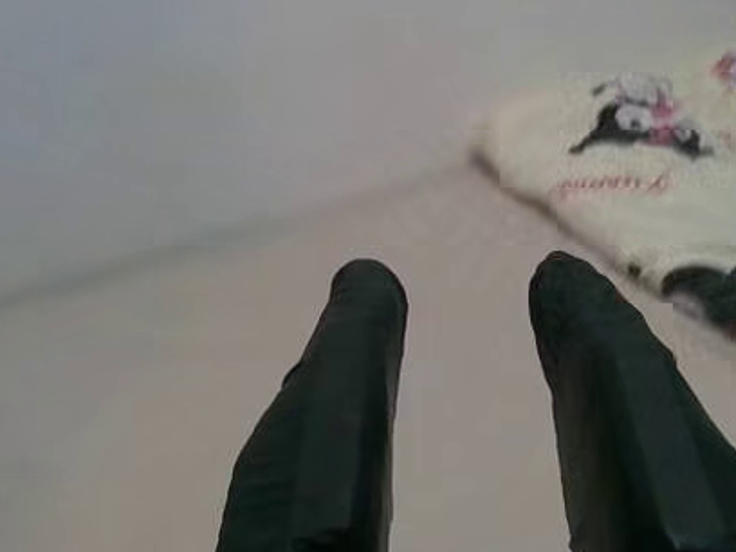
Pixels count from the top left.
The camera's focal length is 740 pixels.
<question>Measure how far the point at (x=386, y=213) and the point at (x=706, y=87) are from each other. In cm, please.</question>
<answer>53.1 cm</answer>
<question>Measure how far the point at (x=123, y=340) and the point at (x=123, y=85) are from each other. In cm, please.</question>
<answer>31.2 cm</answer>
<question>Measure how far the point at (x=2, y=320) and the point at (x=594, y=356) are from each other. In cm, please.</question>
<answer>101.2 cm</answer>
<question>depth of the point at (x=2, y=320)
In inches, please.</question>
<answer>37.9 in</answer>
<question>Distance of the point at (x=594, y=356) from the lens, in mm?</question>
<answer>81 mm</answer>
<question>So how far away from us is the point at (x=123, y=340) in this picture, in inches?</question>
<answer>34.8 in</answer>
